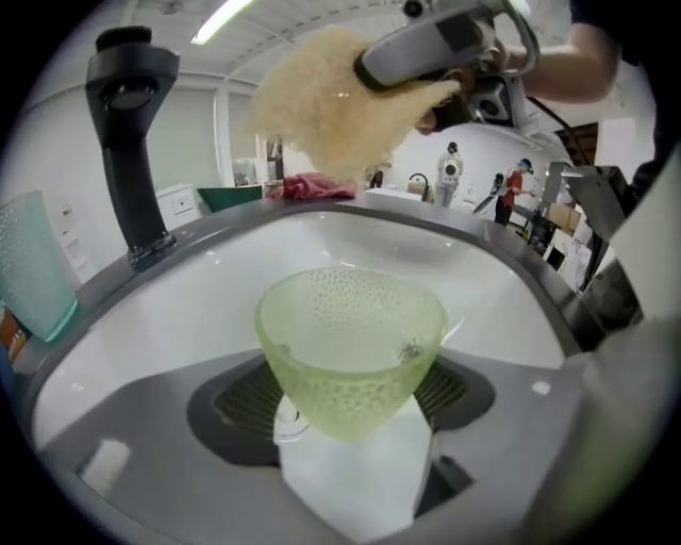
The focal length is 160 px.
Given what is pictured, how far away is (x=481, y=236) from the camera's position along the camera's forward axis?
172mm

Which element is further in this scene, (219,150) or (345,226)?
(219,150)

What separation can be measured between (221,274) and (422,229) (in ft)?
0.79

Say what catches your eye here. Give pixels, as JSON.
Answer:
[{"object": "yellow-green dimpled cup", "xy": [351, 347]}]

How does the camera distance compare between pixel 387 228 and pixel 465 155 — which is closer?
pixel 387 228

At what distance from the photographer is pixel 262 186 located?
2.84m

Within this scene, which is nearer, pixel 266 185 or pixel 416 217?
pixel 416 217

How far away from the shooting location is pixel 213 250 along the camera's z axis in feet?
0.43

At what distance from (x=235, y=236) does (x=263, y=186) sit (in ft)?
12.24

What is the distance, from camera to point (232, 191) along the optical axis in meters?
2.11

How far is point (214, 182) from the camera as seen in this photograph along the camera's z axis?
7.735 feet

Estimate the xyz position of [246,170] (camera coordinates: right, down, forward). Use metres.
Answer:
(-2.126, -2.194, 2.848)

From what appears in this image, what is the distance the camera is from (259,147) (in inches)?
112.10

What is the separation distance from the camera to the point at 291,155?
3.62 m

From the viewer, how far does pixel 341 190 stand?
0.895ft

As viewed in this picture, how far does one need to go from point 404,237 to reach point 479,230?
12.8 centimetres

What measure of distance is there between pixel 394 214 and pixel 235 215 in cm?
22.1

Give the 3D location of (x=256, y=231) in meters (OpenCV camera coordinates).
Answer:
(-0.104, -0.047, 0.177)
